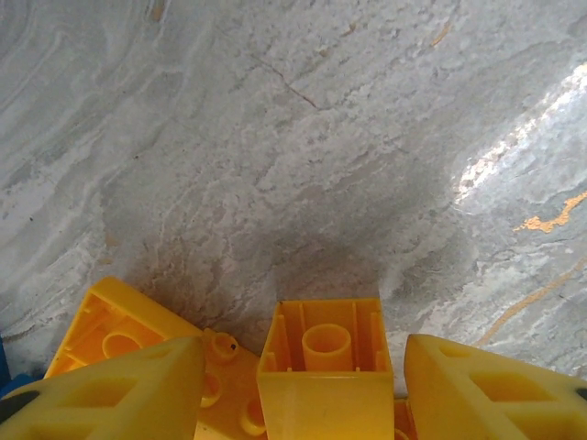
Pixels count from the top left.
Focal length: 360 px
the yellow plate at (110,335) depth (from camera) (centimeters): 10
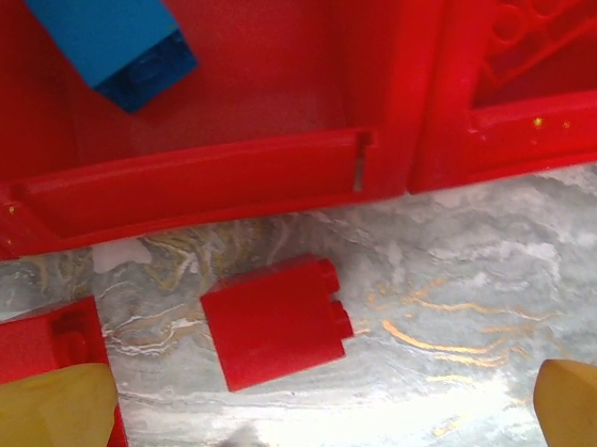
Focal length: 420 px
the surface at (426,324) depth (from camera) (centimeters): 16
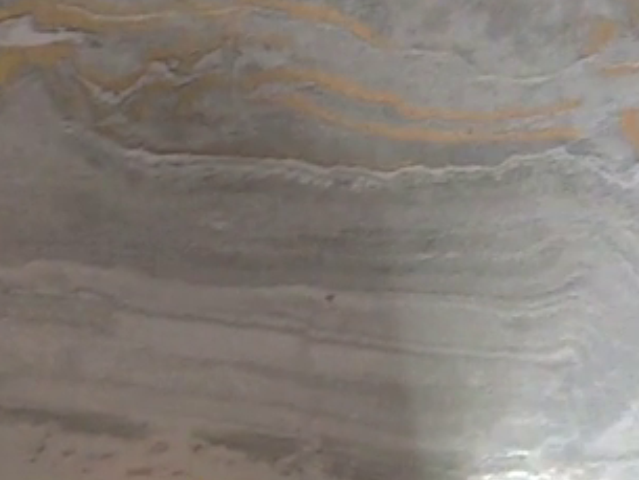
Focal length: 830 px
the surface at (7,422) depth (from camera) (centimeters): 10
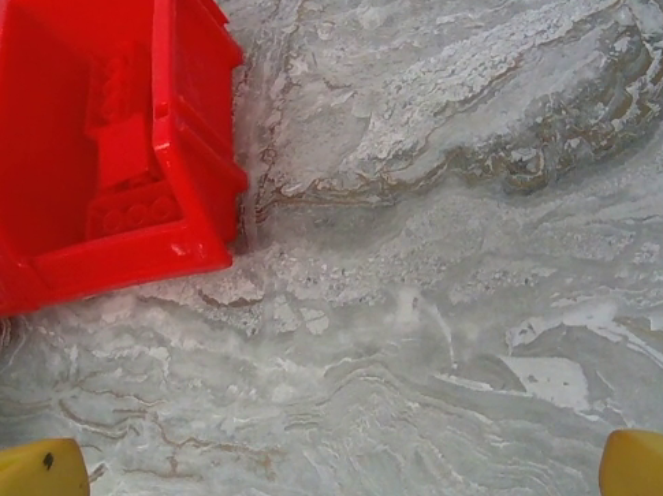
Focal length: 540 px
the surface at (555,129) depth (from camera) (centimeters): 25
